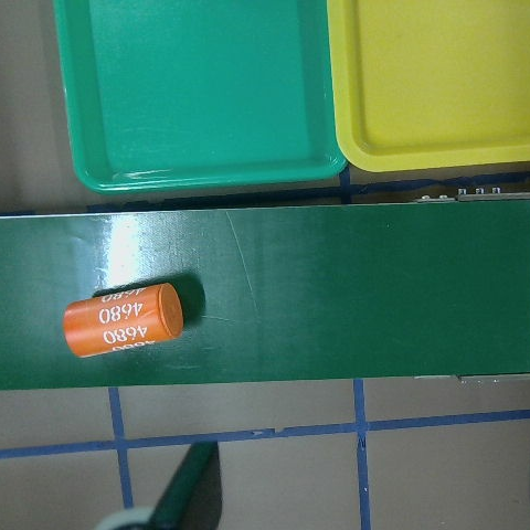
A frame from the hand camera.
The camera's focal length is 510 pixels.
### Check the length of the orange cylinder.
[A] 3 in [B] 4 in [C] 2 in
[B]

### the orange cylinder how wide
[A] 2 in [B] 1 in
[A]

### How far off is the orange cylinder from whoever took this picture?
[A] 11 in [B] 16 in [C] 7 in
[B]

